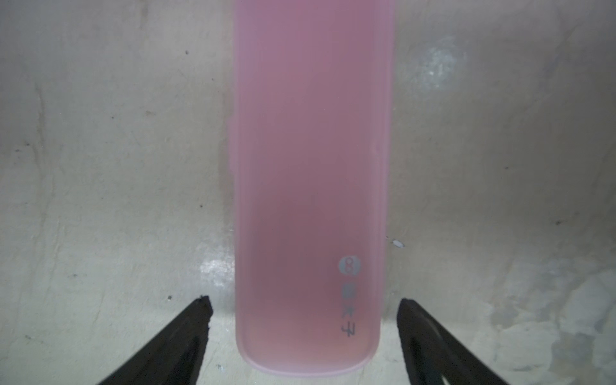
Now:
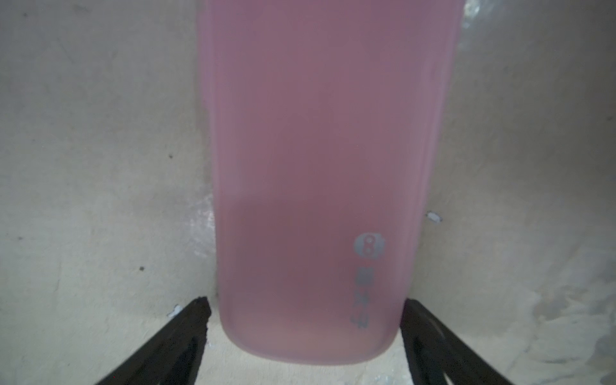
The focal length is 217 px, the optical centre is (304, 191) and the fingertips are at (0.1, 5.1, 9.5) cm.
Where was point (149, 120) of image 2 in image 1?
[188, 181]
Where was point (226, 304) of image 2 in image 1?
[241, 324]
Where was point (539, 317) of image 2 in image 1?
[497, 325]
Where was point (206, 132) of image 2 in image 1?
[229, 188]
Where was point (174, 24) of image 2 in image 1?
[210, 120]
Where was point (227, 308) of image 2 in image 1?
[242, 327]
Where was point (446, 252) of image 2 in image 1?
[411, 271]
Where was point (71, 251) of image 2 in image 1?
[114, 284]
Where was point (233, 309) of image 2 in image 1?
[245, 327]
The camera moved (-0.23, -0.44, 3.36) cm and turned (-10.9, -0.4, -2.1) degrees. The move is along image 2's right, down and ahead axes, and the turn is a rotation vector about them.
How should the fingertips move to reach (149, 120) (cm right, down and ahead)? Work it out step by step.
Same point in image 1: (188, 181)
Lens distortion: small
Without the rotation = (188, 181) rotated by (10.9, 0.4, 2.1) degrees = (188, 134)
Shift in x = 188 - 149 = 39 px
Pixels from centre = 188 - 304 = -116 px
Depth = (focal length * move right - pixels from centre * move ahead) / shift = (217 * (-0.23) - (-116) * 3.36) / 39 = (-49.91 - (-389.76)) / 39 = 339.85 / 39 = 8.7 cm
Right of the camera ~ -6.2 cm
Down from the camera ~ -2.7 cm
Offset = (right, down, depth) - fingertips = (-6.2, -2.7, 8.7) - (0.1, 5.1, 9.5) = (-6.3, -7.8, -0.8) cm
Between the fingers? no
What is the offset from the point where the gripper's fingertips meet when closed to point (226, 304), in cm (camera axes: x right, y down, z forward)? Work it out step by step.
Same point in image 1: (241, 324)
Lens distortion: small
Without the rotation = (241, 324) rotated by (10.9, 0.4, 2.1) degrees = (244, 270)
Shift in y = 270 - 304 = -34 px
Pixels from centre = 270 - 191 = 79 px
Depth = (focal length * move down - pixels from centre * move ahead) / shift = (217 * (-0.44) - 79 * 3.36) / (-34) = (-95.48 - 265.44) / (-34) = -360.92 / (-34) = 10.6 cm
Right of the camera ~ -3.8 cm
Down from the camera ~ 5.2 cm
Offset = (right, down, depth) - fingertips = (-3.8, 5.2, 10.6) - (0.1, 5.1, 9.5) = (-3.9, 0.1, 1.1) cm
Between the fingers? maybe
